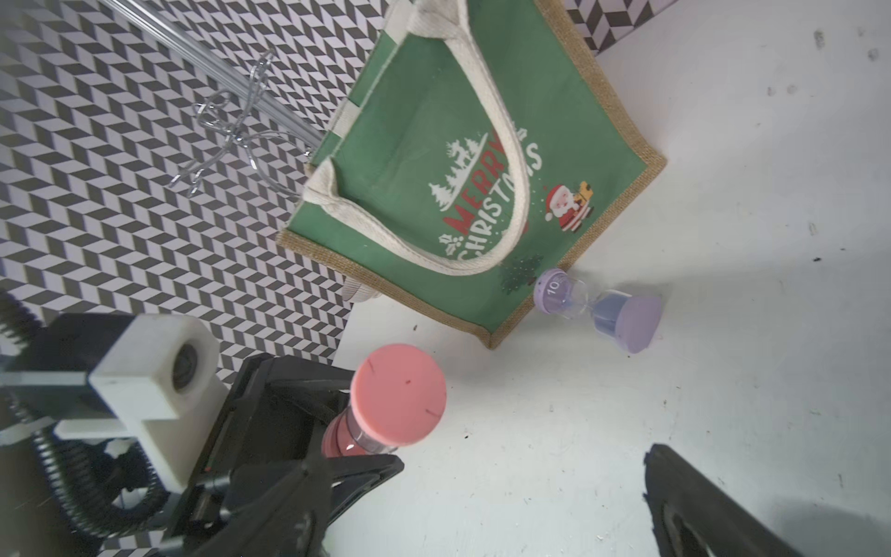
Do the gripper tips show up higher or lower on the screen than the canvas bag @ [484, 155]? lower
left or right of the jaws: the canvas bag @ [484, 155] right
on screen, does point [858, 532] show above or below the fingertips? below
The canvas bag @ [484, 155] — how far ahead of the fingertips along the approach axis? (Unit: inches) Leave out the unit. 7.7
